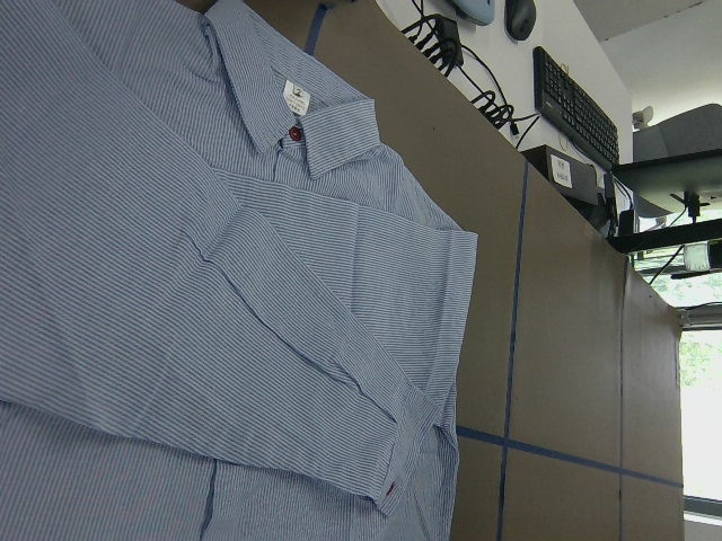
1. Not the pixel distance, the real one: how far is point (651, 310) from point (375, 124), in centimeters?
91.3 centimeters
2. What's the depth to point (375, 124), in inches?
20.1 inches
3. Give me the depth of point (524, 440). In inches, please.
26.5 inches
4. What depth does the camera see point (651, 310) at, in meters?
1.143 meters
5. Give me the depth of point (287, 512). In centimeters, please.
39.3 centimeters
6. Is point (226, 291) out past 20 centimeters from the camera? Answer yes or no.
yes
